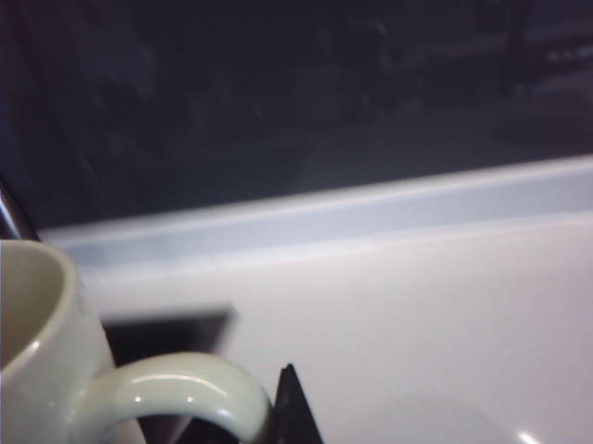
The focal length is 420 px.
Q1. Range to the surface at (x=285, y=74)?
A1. 43.7 centimeters

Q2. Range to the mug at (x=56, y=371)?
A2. 7.8 centimeters

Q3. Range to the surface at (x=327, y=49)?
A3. 42.3 centimeters

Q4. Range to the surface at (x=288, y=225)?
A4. 47.6 centimeters

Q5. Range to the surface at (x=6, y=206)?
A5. 43.9 centimeters

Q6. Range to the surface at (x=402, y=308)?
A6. 35.4 centimeters

